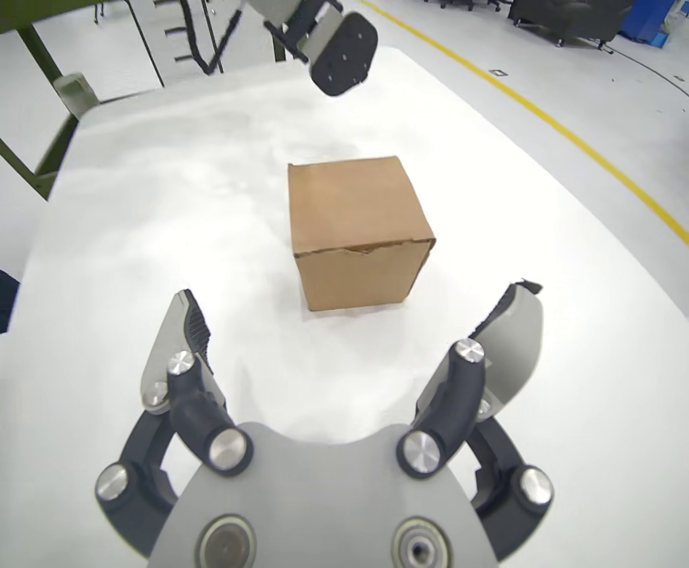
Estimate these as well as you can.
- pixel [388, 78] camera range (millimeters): 423
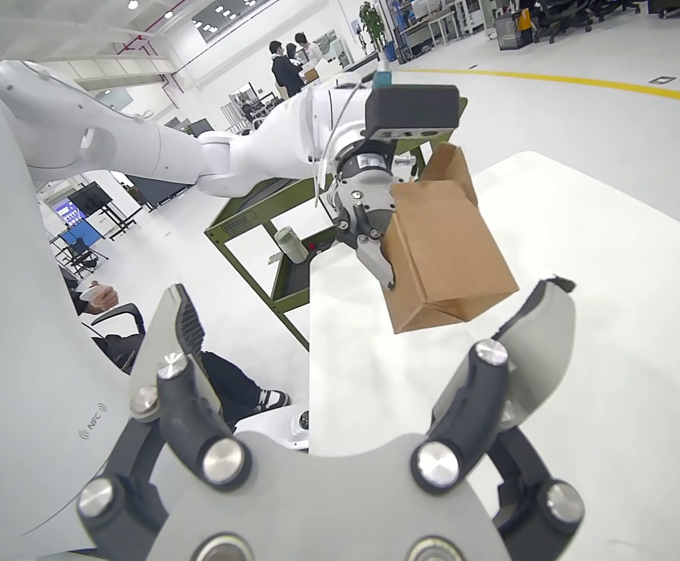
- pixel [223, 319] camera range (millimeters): 1866
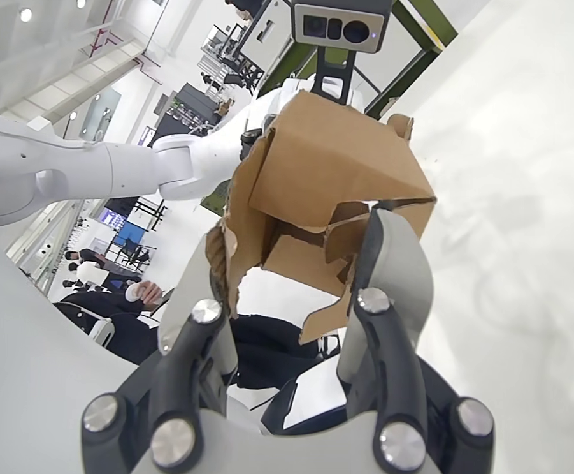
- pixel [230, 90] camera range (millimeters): 4524
